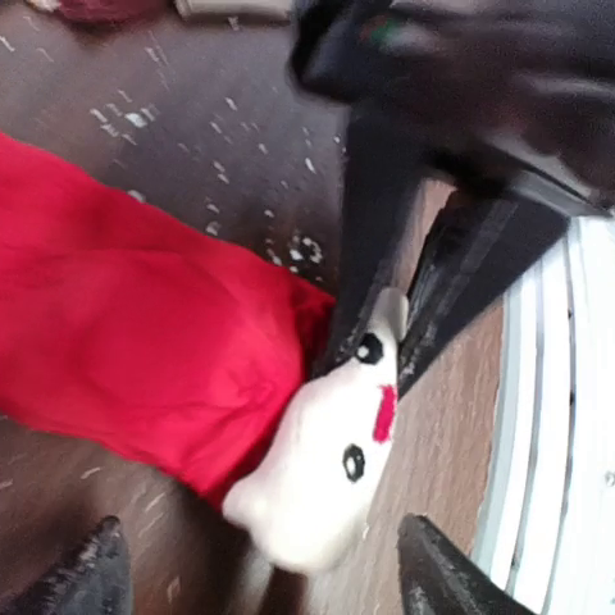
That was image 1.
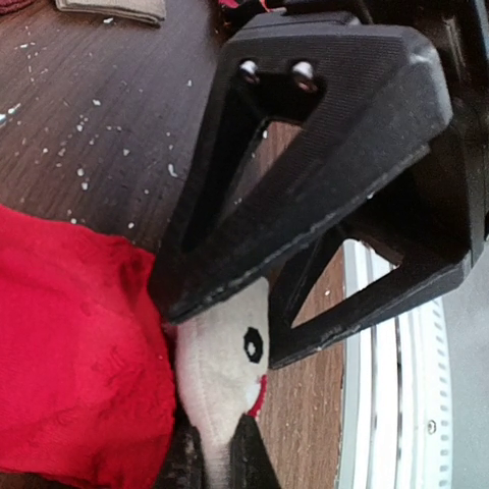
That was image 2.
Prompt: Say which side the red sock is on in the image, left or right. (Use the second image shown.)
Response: Left

